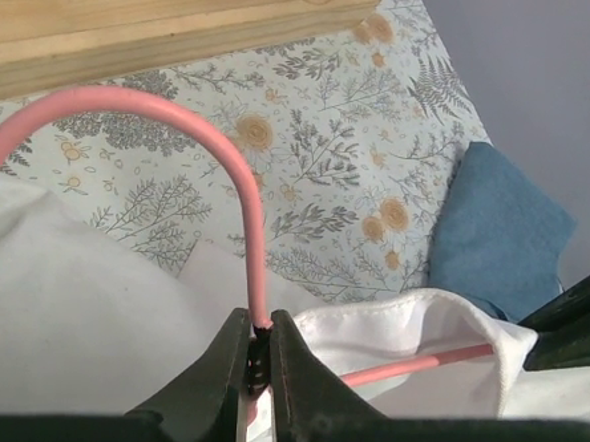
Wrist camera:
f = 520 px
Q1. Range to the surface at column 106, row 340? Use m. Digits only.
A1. 0.341

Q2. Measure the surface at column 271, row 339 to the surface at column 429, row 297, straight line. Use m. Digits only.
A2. 0.070

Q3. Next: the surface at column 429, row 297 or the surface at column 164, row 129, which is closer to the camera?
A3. surface at column 429, row 297

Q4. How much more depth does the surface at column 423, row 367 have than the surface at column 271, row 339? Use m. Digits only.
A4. 0.054

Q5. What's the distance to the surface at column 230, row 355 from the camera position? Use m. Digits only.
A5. 0.104

